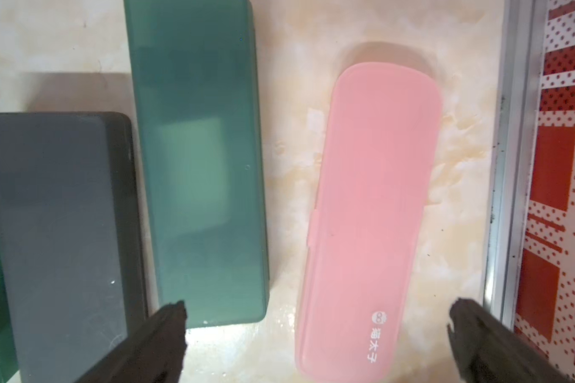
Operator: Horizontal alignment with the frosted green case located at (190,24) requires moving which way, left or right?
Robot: left
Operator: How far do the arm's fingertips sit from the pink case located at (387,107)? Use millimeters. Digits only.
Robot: 149
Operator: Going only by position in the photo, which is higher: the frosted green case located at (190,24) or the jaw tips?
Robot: the frosted green case located at (190,24)
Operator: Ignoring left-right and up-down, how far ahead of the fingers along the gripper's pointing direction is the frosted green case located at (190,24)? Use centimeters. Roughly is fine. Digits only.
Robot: 12
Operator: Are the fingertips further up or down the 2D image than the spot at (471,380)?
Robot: up
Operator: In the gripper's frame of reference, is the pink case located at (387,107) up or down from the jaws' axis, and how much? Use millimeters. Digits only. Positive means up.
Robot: 31
